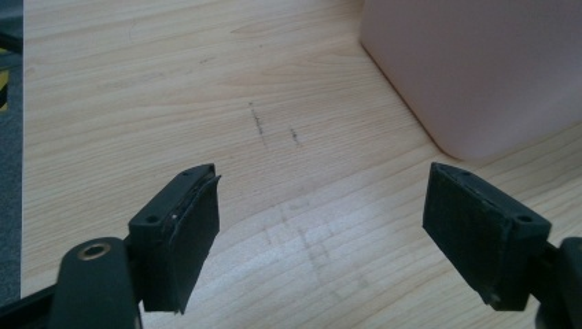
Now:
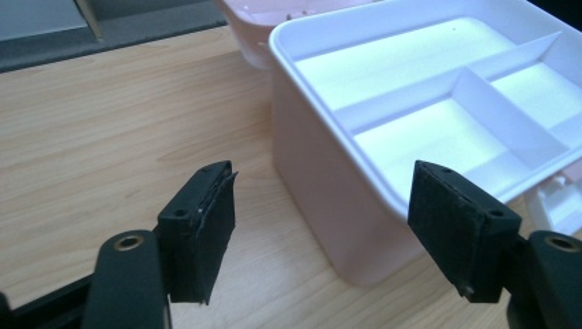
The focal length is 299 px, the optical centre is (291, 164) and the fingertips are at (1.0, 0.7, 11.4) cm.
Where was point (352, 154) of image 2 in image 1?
out of view
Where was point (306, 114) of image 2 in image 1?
out of view
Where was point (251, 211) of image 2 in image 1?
[336, 84]
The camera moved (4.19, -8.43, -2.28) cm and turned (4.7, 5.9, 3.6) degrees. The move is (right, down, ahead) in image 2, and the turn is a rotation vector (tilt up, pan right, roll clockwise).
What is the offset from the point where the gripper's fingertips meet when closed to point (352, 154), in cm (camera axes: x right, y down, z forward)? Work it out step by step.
In image 1: out of view, so can't triangulate
Depth by eye ≈ 14.0 cm
Right of the camera = (x - centre x) * depth / focal length = (352 - 291) * 14.0 / 299 = 2.9 cm
Down from the camera = (y - centre y) * depth / focal length = (154 - 164) * 14.0 / 299 = -0.5 cm
From the fingertips = (right, down, depth) - fingertips = (2.9, -0.5, 14.0) - (1.0, 0.7, 11.4) = (1.9, -1.2, 2.6) cm
Would closing now pinch that exact spot? no
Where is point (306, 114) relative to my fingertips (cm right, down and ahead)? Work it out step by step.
In image 1: out of view, so can't triangulate
Depth by eye ≈ 17.1 cm
Right of the camera = (x - centre x) * depth / focal length = (306 - 291) * 17.1 / 299 = 0.9 cm
Down from the camera = (y - centre y) * depth / focal length = (114 - 164) * 17.1 / 299 = -2.9 cm
From the fingertips = (right, down, depth) - fingertips = (0.9, -2.9, 17.1) - (1.0, 0.7, 11.4) = (-0.1, -3.6, 5.7) cm
Would closing now pinch that exact spot? no
